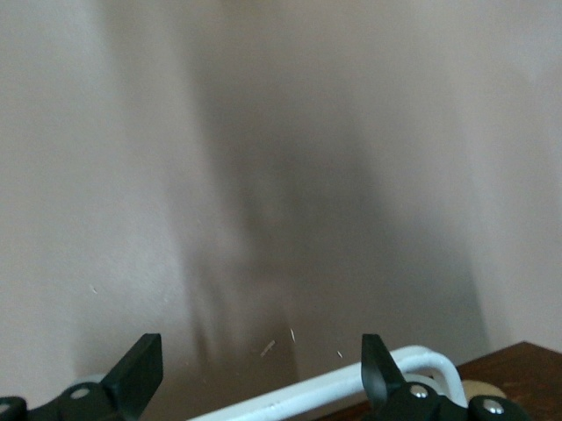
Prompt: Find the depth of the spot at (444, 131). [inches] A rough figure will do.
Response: Approximately 13 inches.

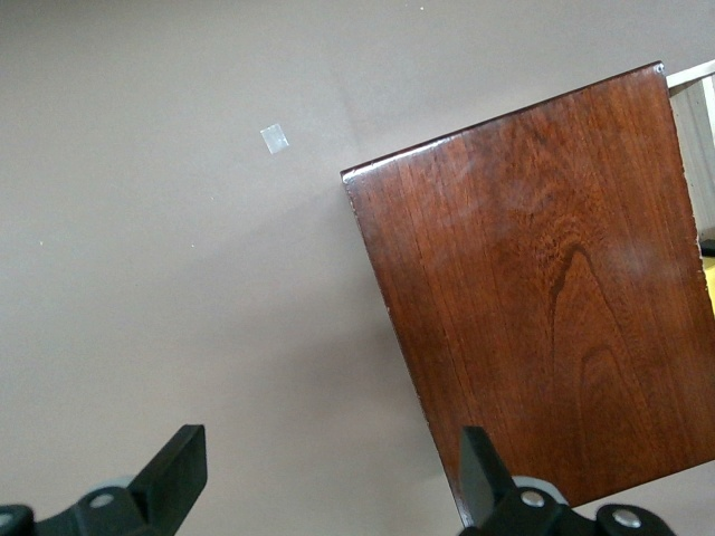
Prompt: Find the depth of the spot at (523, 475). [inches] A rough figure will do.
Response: Approximately 15 inches.

